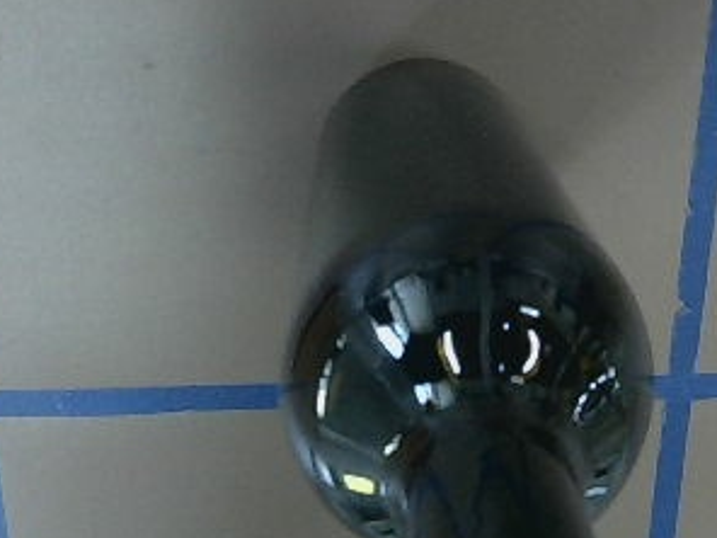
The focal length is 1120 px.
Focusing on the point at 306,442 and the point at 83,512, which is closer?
the point at 306,442

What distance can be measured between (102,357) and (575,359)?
22.6 cm

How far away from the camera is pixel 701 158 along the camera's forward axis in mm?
356

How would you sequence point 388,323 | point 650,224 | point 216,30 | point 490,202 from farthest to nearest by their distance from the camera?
point 650,224, point 216,30, point 490,202, point 388,323

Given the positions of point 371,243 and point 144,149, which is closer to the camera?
point 371,243

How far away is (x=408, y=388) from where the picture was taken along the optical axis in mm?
185

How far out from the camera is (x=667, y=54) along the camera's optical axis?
1.127ft

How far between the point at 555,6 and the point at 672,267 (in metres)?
0.097

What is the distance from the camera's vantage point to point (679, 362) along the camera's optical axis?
1.259ft

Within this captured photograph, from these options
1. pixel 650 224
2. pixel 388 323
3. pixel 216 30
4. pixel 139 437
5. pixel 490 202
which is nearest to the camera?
pixel 388 323

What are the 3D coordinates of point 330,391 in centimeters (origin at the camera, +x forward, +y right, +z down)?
(19.4, -0.5, 2.1)

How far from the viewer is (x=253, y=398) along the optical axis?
1.268ft

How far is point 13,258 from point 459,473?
23.8 cm

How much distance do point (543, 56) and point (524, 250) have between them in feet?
0.527

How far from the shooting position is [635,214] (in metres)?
0.363

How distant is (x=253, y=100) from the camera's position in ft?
1.140

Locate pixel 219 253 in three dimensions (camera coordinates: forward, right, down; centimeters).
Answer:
(36.6, -4.5, -0.5)

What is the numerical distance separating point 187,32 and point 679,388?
20.3 centimetres

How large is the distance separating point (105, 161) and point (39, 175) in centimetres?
2.1

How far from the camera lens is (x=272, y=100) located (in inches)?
13.69

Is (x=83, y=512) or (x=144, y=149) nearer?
(x=144, y=149)

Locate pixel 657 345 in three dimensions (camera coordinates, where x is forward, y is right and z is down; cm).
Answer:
(38.0, 10.3, 2.6)

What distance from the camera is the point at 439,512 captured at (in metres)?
0.159
